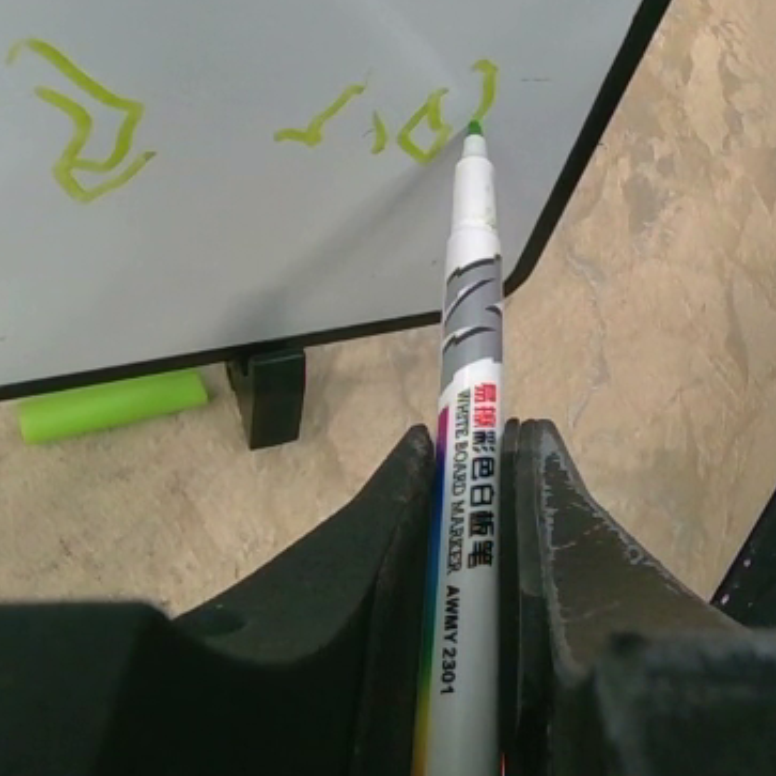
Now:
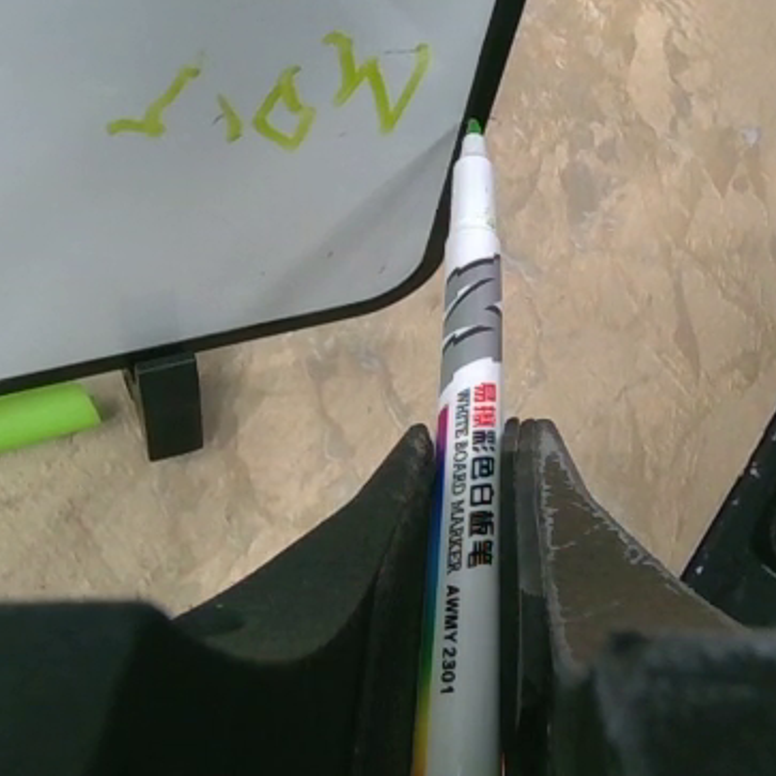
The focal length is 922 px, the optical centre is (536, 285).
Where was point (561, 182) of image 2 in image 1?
[623, 193]
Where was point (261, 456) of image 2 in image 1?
[350, 440]
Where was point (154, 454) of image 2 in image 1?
[254, 435]
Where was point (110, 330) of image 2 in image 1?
[234, 322]
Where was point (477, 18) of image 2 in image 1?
[608, 45]
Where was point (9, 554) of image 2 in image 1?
[123, 523]
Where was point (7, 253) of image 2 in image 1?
[169, 241]
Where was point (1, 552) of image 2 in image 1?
[116, 521]
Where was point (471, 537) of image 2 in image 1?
on the gripper
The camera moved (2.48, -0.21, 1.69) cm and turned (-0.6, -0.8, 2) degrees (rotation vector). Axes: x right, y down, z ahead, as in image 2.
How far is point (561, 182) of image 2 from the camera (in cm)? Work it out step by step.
In image 1: (623, 193)
Lens distortion: small
With the camera's turn undone = (623, 193) rotated by (0.6, 0.8, -2) degrees = (633, 180)
Parallax in x = 633 - 561 = 72 px
Pixels from centre = 633 - 536 = 97 px
Depth = (focal length * move right - pixels from centre * move ahead) / parallax = (922 * 2.48 - 97 * 1.69) / 72 = (2286.56 - 163.93) / 72 = 2122.63 / 72 = 29.5 cm
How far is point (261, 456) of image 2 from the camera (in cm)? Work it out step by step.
In image 1: (350, 440)
Lens distortion: small
With the camera's turn undone = (350, 440) rotated by (0.6, 0.8, -2) degrees = (369, 436)
Parallax in x = 369 - 261 = 108 px
Pixels from centre = 369 - 536 = -167 px
Depth = (focal length * move right - pixels from centre * move ahead) / parallax = (922 * 2.48 - (-167) * 1.69) / 108 = (2286.56 - (-282.23)) / 108 = 2568.79 / 108 = 23.8 cm
